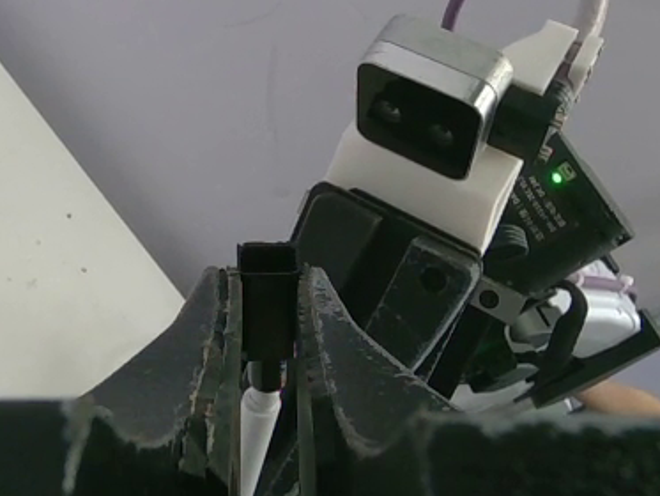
Tell me how far into the scene the spot at pixel 257,326 sits, measured from the camera.
=> About 141 mm from the camera.
Which is nearer to us in this shot, the spot at pixel 46,31 or the spot at pixel 634,424?
=> The spot at pixel 634,424 is nearer the lens.
Tell me the distance from the camera to the spot at pixel 374,31.
=> I'd estimate 698 mm.
The spot at pixel 218,289 or the spot at pixel 61,385: which one is nearer the camera?
=> the spot at pixel 218,289
Tell me if the spot at pixel 257,181 is nearer to the camera than 1000 mm. Reply YES or NO.
=> YES
